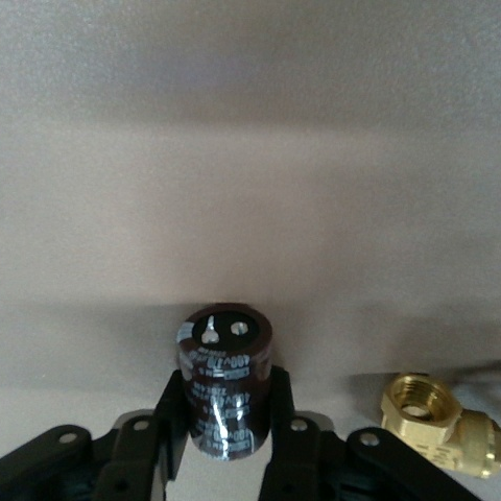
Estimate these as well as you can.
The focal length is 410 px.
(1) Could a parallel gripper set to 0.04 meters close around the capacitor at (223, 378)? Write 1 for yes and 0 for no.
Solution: 1
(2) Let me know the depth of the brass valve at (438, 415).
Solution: Somewhere near 14.1 centimeters.
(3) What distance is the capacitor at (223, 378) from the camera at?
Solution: 12.1 centimeters.
